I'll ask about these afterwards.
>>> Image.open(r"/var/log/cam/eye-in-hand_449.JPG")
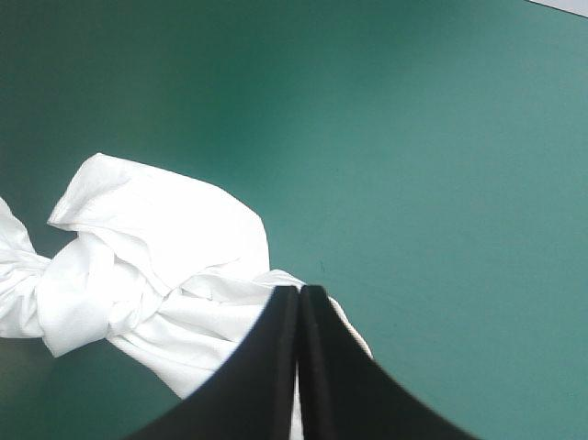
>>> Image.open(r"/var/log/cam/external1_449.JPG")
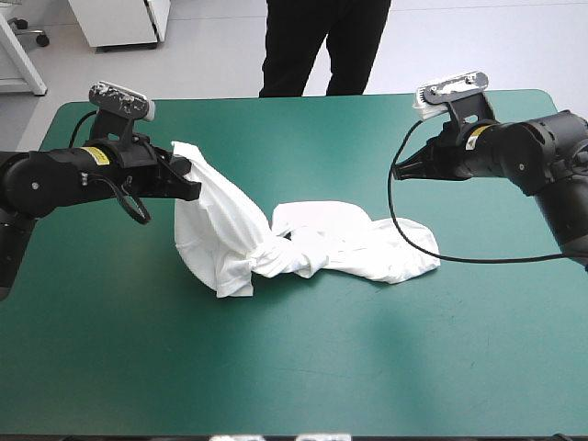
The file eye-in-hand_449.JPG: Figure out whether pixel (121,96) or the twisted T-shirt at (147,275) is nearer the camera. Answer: twisted T-shirt at (147,275)
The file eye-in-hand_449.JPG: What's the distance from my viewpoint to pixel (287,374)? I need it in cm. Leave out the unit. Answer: 7.9
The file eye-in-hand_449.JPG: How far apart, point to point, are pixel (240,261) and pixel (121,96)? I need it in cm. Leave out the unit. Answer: 21.4
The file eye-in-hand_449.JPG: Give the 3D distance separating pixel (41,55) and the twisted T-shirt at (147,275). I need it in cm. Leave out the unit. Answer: 27.5
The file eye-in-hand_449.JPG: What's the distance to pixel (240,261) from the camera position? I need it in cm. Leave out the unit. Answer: 39.6
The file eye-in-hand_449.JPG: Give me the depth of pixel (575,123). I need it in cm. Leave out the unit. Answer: 44.8
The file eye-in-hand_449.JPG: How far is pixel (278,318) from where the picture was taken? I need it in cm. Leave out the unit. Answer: 9.8
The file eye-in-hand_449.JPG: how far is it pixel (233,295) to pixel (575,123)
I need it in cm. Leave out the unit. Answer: 36.8
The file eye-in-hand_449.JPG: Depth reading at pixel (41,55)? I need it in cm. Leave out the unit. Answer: 48.2
